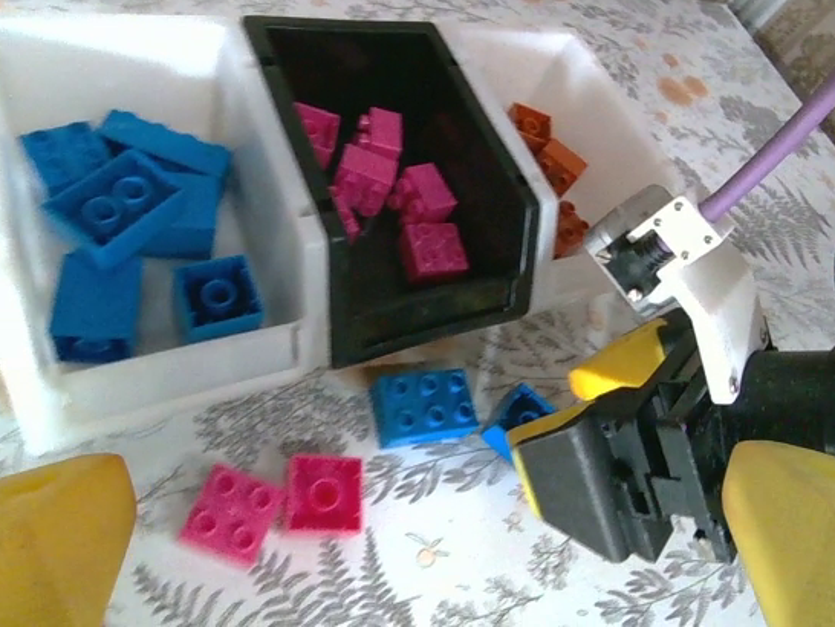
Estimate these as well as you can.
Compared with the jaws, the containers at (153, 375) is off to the left.
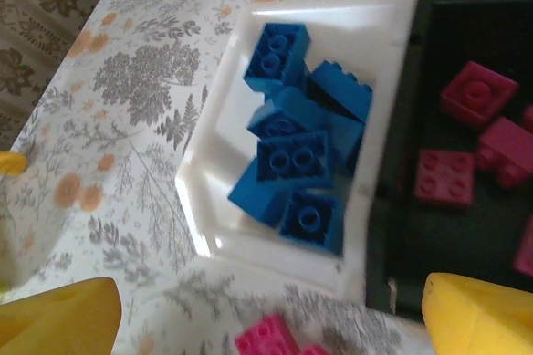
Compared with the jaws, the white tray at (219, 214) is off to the left.
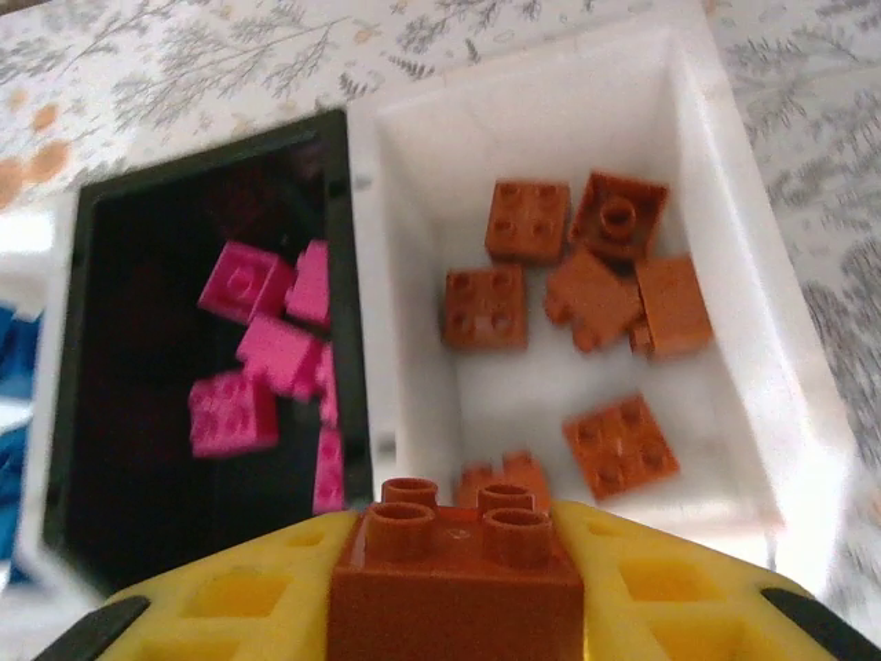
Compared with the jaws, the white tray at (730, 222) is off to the right.
